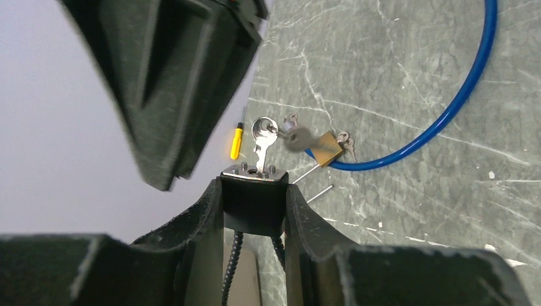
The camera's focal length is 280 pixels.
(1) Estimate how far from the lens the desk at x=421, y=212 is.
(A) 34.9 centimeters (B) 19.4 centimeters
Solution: A
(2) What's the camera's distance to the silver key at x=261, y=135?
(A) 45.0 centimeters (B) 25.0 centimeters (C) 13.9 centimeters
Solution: C
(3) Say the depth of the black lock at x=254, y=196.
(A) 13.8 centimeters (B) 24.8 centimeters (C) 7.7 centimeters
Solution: A
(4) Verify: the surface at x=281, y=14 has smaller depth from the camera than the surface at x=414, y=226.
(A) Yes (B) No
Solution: B
